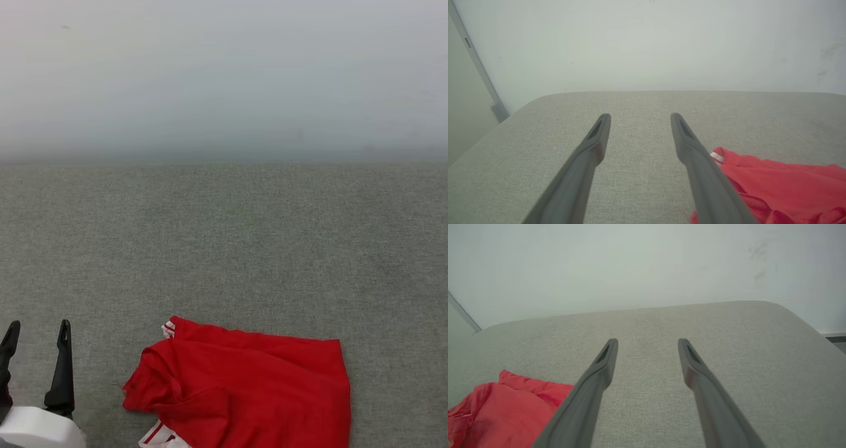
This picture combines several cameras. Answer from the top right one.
Determine the additional camera distance of pixel (707, 13) over the garment at (784, 187). (Unit: millimeters) Tell me briefly.
The gap is 350 mm.

Determine the additional camera distance of pixel (716, 49) over pixel (693, 114). (Unit: millimeters) Tell me briefly.
The gap is 230 mm.

Determine the additional camera distance of pixel (577, 25) over pixel (751, 137). (Unit: millimeters) Tell me briefly.
The gap is 271 mm.

how far away is pixel (761, 138) from the camera in this shot
(Unit: millimeters) Tell me briefly.
It's roughly 279 mm from the lens.

What's the range from the camera to pixel (719, 123)? (Unit: millimeters) Tell me briefly.
It's about 317 mm away.

Please compute the straight-line distance between the garment at (784, 187) and pixel (577, 25). (Unit: millimeters) Tell me briefly.
About 685 mm apart.

